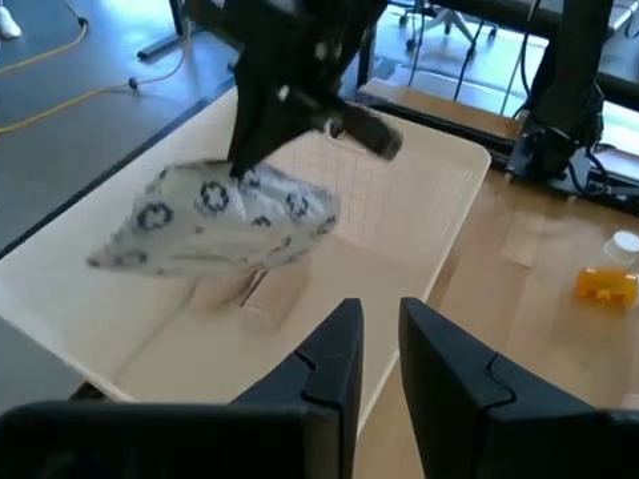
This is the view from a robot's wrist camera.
- shallower of the spot at (x=570, y=232) and the spot at (x=486, y=59): The spot at (x=570, y=232).
- real distance the spot at (x=486, y=59) to the spot at (x=60, y=81): 2.80 metres.
- camera range to the spot at (x=129, y=383): 0.47 metres.
- sensor-to-spot at (x=565, y=256) distance: 0.64 metres.
- estimated 3D distance, the spot at (x=565, y=256) to the spot at (x=129, y=383): 0.62 metres.
- camera-to-spot at (x=60, y=81) distance: 2.77 metres.
- lens-to-spot at (x=52, y=186) distance: 2.11 metres.
- the spot at (x=52, y=186)–the spot at (x=481, y=79) distance: 2.53 metres.
